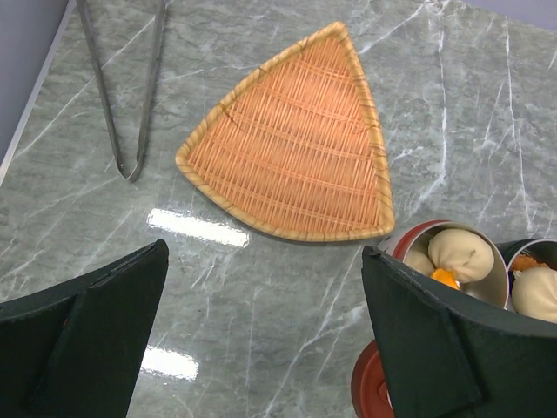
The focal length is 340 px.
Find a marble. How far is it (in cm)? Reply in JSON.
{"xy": [262, 330], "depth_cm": 35.4}
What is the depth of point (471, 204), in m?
0.41
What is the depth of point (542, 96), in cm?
45.8
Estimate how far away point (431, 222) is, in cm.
32.2
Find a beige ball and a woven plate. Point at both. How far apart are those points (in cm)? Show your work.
Beige ball: at (459, 252), depth ≈ 31.6 cm
Woven plate: at (287, 154), depth ≈ 38.0 cm
Difference in the image plane ≈ 18.8 cm
Depth difference = 38.0 − 31.6 = 6.4 cm
Distance = √(difference in the image plane² + depth difference²) = √(18.8² + 6.4²) = 19.9 cm
